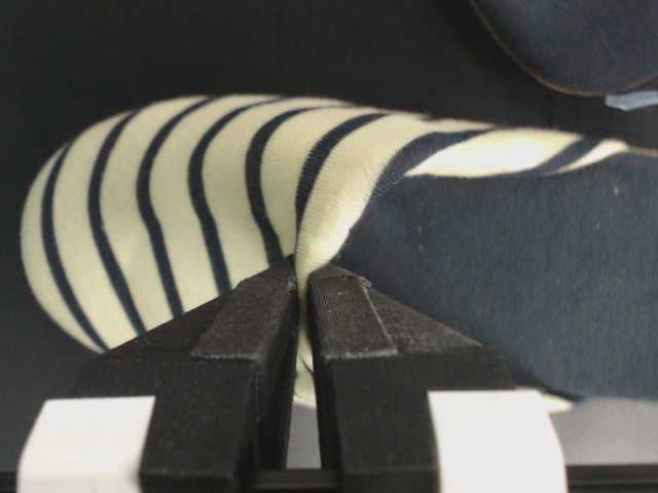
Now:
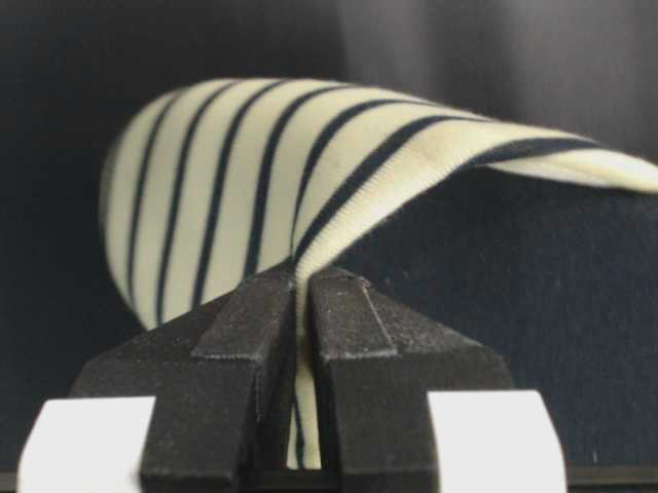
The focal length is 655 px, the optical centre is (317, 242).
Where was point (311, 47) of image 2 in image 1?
out of view
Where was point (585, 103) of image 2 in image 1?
out of view
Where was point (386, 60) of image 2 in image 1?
out of view
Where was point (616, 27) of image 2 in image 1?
out of view
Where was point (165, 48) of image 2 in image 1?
out of view
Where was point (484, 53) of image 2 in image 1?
out of view
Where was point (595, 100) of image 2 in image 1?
out of view
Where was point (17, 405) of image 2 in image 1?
out of view
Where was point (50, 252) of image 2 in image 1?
out of view
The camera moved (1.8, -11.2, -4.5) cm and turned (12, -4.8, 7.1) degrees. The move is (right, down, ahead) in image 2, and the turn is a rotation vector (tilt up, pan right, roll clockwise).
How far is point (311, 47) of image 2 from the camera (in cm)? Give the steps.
Same point in image 1: out of view, so can't triangulate
Depth: about 26.7 cm
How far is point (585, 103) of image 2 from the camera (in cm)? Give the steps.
Same point in image 1: out of view, so can't triangulate
Depth: about 26.2 cm
